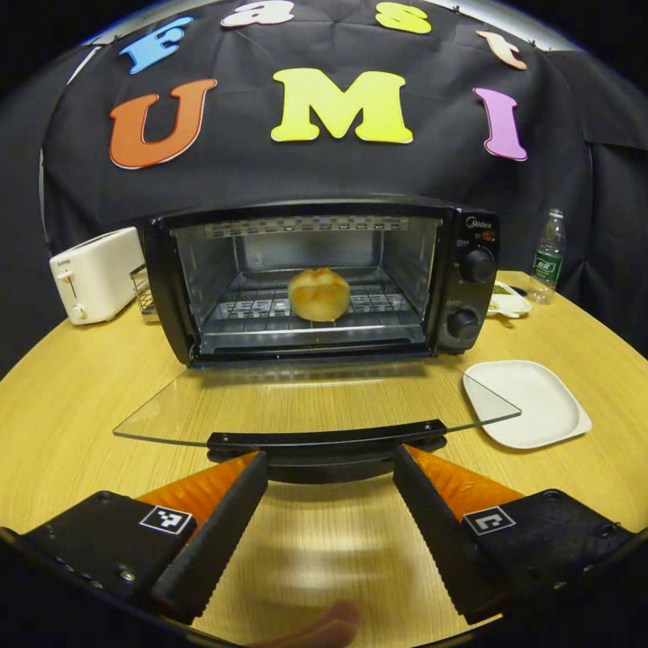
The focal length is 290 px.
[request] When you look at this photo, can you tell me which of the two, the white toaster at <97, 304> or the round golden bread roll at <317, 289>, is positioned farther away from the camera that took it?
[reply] white toaster
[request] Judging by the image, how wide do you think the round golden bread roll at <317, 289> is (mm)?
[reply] 61
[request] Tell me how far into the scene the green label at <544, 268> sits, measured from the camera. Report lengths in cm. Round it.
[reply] 40
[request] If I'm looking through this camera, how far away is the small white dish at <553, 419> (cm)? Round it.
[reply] 21
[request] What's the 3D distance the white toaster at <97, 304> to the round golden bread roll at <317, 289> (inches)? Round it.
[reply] 16
